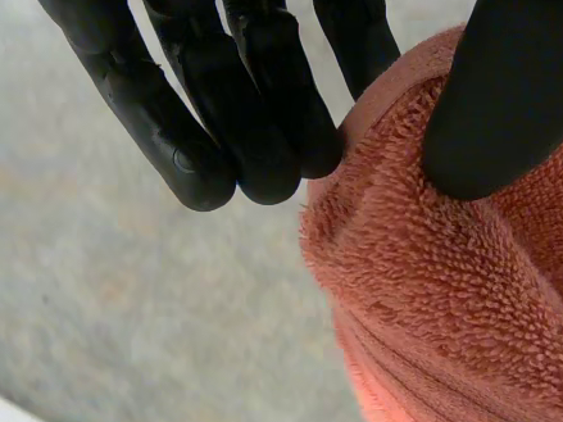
Input: Tell me the distance from the camera to the surface at x=139, y=94.
Output: 12.2 cm
Input: Tell me the distance from the camera to the surface at x=121, y=78.
Output: 12.2 cm
Input: Tell me the distance from the camera to the surface at x=363, y=55.
Output: 14.7 cm
